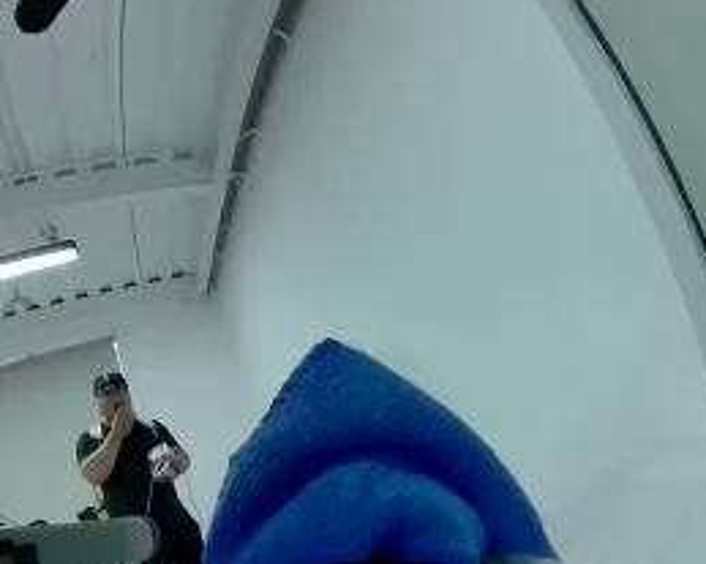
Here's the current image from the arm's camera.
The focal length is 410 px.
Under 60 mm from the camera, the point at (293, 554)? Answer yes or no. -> no
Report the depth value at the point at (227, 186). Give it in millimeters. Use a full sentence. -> The point at (227, 186) has a depth from the camera of 2857 mm.
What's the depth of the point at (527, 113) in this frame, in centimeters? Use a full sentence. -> The z-distance from the camera to the point at (527, 113) is 84.4 cm.
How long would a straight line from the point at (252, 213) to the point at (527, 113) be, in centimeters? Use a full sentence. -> Taking depth into account, the point at (252, 213) and the point at (527, 113) are 202.3 cm apart.
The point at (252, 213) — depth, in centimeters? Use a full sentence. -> The range from the camera to the point at (252, 213) is 261.0 cm.
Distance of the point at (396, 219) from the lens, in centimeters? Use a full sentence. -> The distance between the lens and the point at (396, 219) is 132.6 cm.
